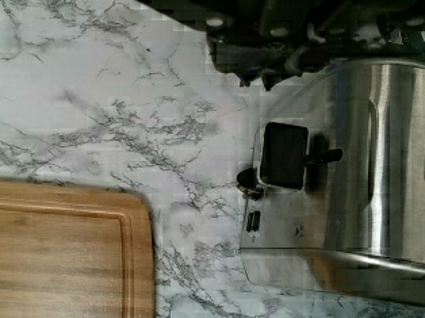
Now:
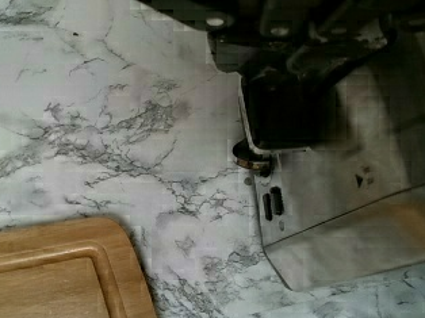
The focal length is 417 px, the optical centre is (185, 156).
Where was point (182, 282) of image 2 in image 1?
[176, 254]
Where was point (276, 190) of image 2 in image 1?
[258, 213]
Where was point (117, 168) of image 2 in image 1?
[152, 161]
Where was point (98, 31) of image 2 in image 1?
[165, 51]
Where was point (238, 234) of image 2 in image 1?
[226, 232]
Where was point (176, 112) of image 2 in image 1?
[207, 130]
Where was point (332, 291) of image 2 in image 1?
[281, 292]
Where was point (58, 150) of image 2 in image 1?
[115, 137]
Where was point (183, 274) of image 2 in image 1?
[179, 249]
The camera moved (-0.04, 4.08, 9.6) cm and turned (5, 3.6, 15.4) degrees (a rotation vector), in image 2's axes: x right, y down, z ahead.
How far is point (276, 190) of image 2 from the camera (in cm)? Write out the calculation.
Match in image 1: (258, 213)
Lens distortion: small
With the camera's turn undone = (258, 213) rotated by (-5, -3.6, -15.4) degrees = (250, 231)
Shift in y = 231 - 190 = 41 px
Pixels from centre = 231 - 156 = 75 px
Depth = (focal length · move down - pixels from centre · move ahead) / shift = (417 · 4.08 - 75 · 9.6) / 41 = (1701.36 - 720) / 41 = 981.36 / 41 = 23.9 cm
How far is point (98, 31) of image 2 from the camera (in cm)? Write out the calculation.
Match in image 1: (165, 51)
Lens distortion: small
With the camera's turn undone = (165, 51) rotated by (-5, -3.6, -15.4) degrees = (117, 100)
Shift in y = 100 - 31 = 69 px
Pixels from centre = 100 - 156 = -56 px
Depth = (focal length · move down - pixels from centre · move ahead) / shift = (417 · 4.08 - (-56) · 9.6) / 69 = (1701.36 - (-537.6)) / 69 = 2238.96 / 69 = 32.4 cm
